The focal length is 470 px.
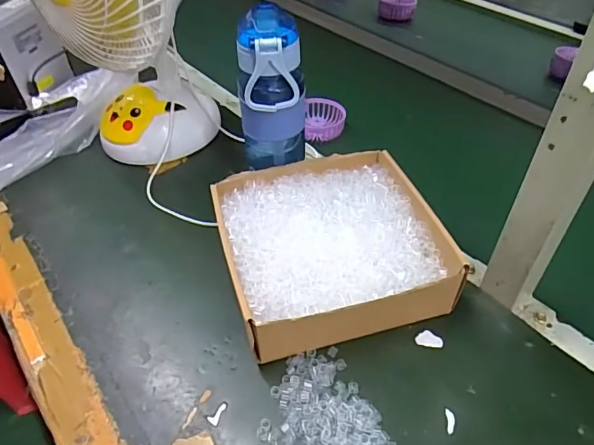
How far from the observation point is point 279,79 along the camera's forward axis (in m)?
0.498

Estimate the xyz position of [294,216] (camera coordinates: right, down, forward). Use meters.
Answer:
(-0.003, -0.006, 0.500)

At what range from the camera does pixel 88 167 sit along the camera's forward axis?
0.666 metres

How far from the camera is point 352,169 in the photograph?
0.560 m

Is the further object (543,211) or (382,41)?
(382,41)

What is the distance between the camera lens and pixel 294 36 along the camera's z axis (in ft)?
1.580

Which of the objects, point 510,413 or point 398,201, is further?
point 398,201

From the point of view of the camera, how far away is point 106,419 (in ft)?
1.338

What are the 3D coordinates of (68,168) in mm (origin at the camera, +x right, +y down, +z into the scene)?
(-320, -75, 664)

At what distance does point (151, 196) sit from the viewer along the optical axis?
0.608m

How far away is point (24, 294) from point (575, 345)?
56.2 centimetres

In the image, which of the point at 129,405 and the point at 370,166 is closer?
the point at 129,405

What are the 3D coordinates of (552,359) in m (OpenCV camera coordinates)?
(0.237, 0.127, 0.441)

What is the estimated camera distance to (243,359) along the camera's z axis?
45.0 cm

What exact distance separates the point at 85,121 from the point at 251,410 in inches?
19.45

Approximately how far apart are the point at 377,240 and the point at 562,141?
185 mm

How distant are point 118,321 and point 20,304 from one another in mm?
109

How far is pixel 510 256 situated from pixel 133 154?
1.615ft

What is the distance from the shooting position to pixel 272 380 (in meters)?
0.430

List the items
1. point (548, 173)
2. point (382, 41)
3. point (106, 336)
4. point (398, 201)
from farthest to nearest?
point (382, 41) > point (398, 201) > point (106, 336) > point (548, 173)

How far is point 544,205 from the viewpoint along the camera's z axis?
40.5 cm

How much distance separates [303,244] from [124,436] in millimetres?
230

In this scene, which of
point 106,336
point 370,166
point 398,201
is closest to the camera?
point 106,336
